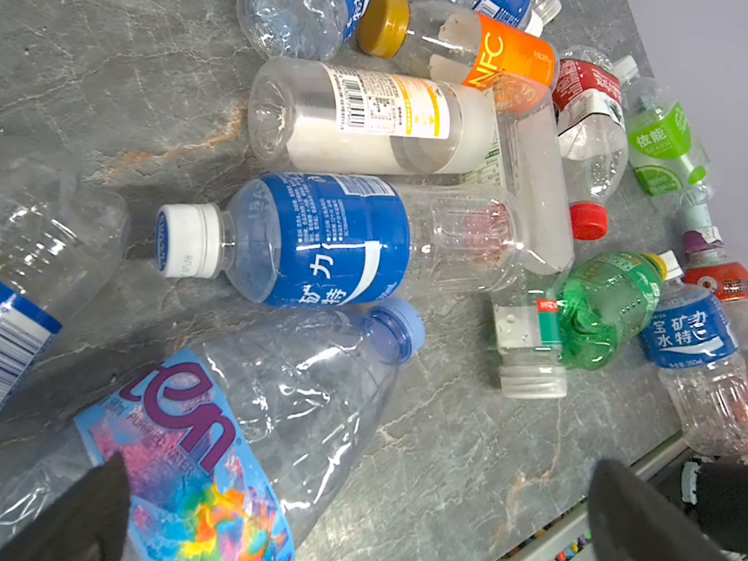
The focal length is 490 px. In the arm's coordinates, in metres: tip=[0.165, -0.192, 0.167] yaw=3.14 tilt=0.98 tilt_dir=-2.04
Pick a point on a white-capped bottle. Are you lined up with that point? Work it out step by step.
White-capped bottle: pixel (339, 120)
Spot straight below the gripper: (175, 462)
Error right in the image: about 0.065 m
Error up in the image: about 0.150 m
Image right, in the arm's axes = (cos(yaw), sin(yaw)) = (cos(3.14), sin(3.14)) = (-1.000, 0.002)
Image up, in the arm's axes = (-sin(yaw), cos(yaw)) = (-0.002, -1.000)
Move = error right * image right + error up * image up = 0.065 * (-1.000, 0.002) + 0.150 * (-0.002, -1.000) = (-0.065, -0.150) m
Goal = tip + move = (0.165, -0.192) + (-0.065, -0.150) = (0.100, -0.342) m
Length of the move = sqrt((-0.065)^2 + (-0.150)^2) = 0.163 m
Lined up (within 0.02 m)? 0.163 >= 0.02, so no
